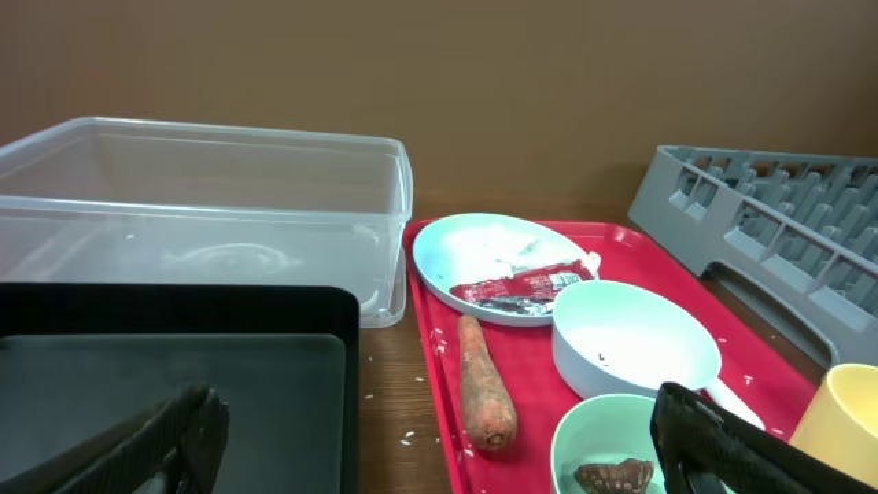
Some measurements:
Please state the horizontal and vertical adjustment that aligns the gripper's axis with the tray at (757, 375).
Right: 26.5 cm, down: 18.3 cm

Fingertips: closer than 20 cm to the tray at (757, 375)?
No

